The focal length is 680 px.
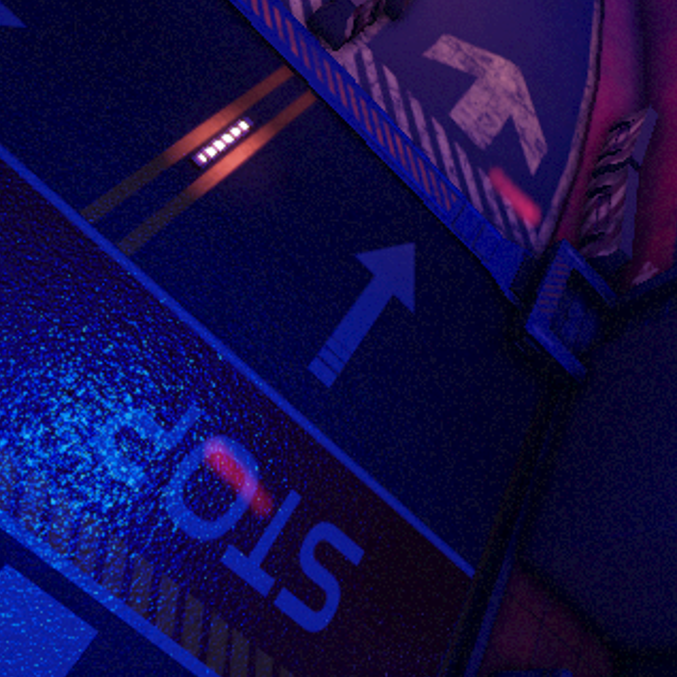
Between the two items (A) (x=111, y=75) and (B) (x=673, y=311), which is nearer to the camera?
(A) (x=111, y=75)

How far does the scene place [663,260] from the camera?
11.6m

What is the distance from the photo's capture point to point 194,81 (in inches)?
347

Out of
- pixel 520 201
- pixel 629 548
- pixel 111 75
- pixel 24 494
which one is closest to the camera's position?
pixel 24 494

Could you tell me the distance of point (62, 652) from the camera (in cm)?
577

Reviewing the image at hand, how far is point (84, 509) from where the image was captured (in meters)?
6.25

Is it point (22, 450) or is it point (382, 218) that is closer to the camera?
point (22, 450)

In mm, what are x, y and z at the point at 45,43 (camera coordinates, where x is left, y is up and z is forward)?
(3236, 3320, 7840)

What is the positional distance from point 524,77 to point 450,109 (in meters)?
3.10

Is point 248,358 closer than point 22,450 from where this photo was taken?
No

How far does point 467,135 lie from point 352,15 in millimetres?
2899

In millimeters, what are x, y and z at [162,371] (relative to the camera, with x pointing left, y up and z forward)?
(1745, -319, 7115)

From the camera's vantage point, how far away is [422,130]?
11105 mm

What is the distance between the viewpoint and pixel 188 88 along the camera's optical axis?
872cm

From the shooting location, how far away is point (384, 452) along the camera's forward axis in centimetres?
821

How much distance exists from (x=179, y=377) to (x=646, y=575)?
5543 mm

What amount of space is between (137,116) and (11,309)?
290 cm

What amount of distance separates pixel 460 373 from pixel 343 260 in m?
2.27

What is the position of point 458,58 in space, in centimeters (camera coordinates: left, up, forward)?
(-233, 534, 1261)

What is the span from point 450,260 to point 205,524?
545 centimetres

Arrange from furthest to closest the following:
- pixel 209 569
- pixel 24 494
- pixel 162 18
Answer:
1. pixel 162 18
2. pixel 209 569
3. pixel 24 494

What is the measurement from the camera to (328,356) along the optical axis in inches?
327

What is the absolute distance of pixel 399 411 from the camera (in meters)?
8.57
